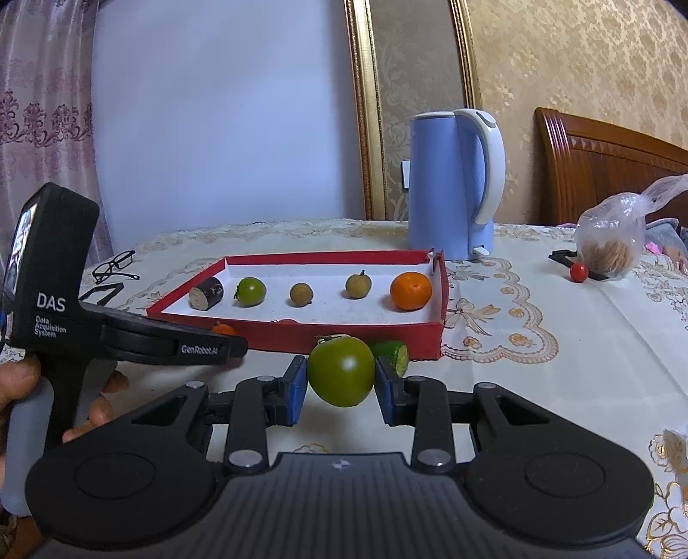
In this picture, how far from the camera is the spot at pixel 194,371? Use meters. 0.269m
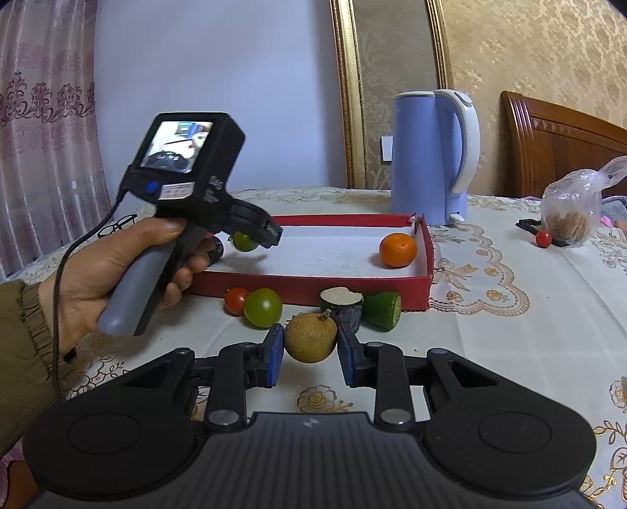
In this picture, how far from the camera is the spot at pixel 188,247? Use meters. 0.228m
